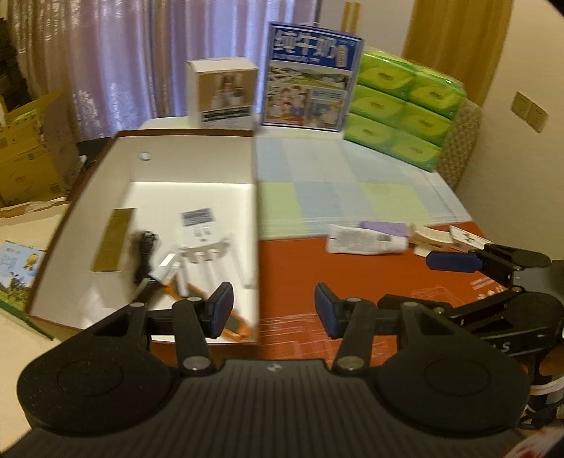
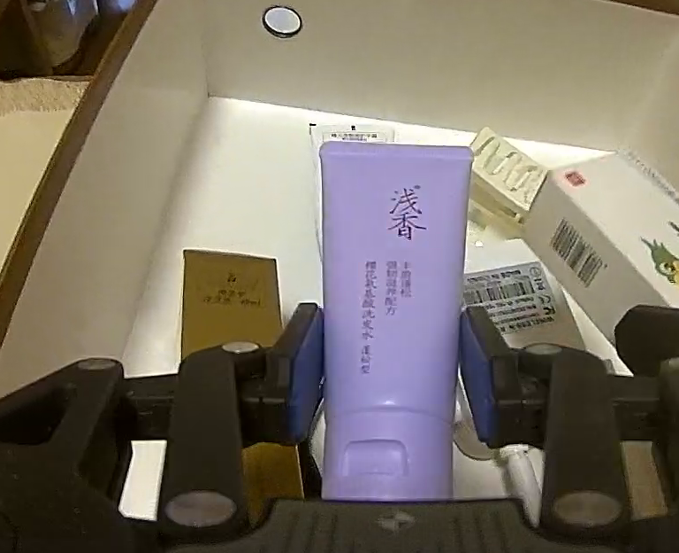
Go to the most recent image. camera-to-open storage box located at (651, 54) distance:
0.285 m.
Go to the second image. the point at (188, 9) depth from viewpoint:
0.289 m.
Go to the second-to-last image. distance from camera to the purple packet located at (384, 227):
0.432 m.
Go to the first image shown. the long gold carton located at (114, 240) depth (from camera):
0.282 m.
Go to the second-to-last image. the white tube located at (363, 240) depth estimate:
0.413 m.
